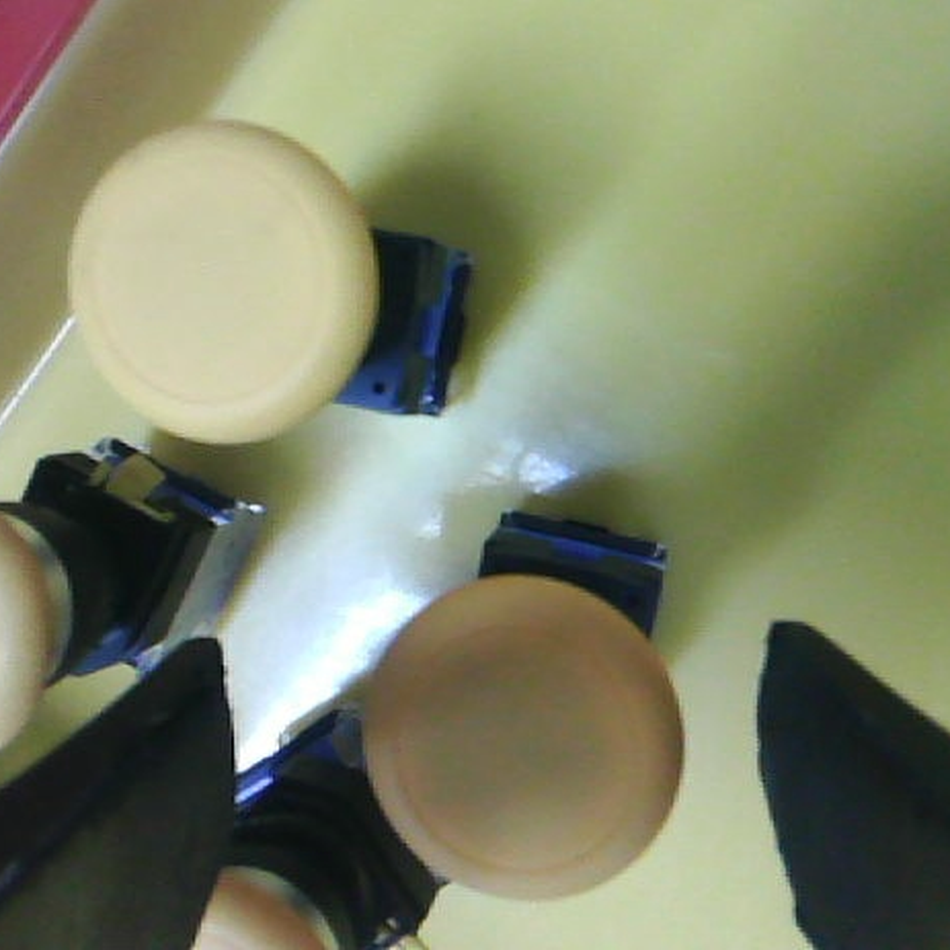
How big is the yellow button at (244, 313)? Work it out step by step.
Physical span ≈ 3.9 cm
Edge pixels: (139, 147), (308, 413)
Span in the image = √((308 − 139)² + (413 − 147)²) = 315 px
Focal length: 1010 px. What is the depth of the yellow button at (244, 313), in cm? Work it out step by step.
Distance = focal length × physical span / span in the image = 1010 × 3.9 / 315 = 12.5 cm
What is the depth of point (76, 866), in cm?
7.5
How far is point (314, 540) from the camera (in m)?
0.204
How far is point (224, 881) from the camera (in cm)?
13.9
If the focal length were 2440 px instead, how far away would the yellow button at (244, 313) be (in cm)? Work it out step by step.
Distance = focal length × physical span / span in the image = 2440 × 3.9 / 315 = 30.2 cm
